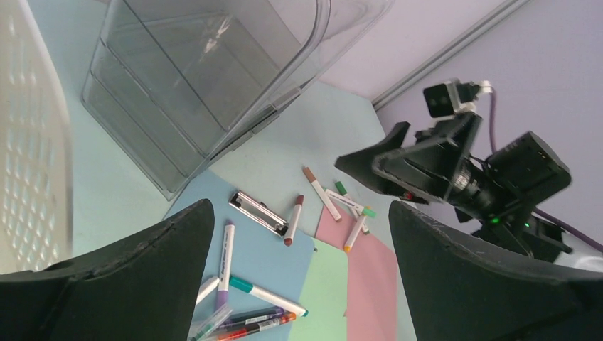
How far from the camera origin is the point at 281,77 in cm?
23.9

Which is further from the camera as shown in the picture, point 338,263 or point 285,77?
point 338,263

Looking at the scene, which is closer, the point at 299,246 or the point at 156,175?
the point at 156,175

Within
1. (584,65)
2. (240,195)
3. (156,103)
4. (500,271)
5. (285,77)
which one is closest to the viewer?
(500,271)

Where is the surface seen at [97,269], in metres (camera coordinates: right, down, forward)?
(-0.049, 0.023, 0.071)

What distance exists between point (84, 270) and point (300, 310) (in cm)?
39.1

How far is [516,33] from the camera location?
0.726 m

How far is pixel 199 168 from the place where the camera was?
345 mm

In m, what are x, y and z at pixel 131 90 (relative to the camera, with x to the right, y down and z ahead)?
(-0.184, -0.087, 0.325)

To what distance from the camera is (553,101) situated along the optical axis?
67.1cm

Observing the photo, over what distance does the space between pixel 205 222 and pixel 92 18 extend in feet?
1.540

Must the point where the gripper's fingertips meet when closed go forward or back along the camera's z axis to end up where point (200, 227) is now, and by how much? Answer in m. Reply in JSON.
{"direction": "back", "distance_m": 0.018}

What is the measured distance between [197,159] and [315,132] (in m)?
0.385

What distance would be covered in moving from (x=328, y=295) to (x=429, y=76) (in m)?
0.694

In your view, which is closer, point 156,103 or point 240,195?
point 156,103

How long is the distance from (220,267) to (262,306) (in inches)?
2.99

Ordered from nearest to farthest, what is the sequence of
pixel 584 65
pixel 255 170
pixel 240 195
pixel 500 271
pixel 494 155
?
pixel 500 271, pixel 494 155, pixel 240 195, pixel 255 170, pixel 584 65

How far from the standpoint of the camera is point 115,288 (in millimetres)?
73

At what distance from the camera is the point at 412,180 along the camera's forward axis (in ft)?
0.953

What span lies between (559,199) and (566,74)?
0.272 m

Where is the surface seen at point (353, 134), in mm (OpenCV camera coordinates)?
(131, -97, 792)

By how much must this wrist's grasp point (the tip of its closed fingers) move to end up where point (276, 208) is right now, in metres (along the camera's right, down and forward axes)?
(-0.041, 0.043, 0.357)

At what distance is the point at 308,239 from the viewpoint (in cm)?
50.2

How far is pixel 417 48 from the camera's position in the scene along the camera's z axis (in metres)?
0.798

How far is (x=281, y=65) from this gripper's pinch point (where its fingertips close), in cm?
13.5

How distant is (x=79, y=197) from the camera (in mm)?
329

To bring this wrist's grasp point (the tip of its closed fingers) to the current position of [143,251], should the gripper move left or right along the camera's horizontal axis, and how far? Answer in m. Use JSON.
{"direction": "left", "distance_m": 0.044}
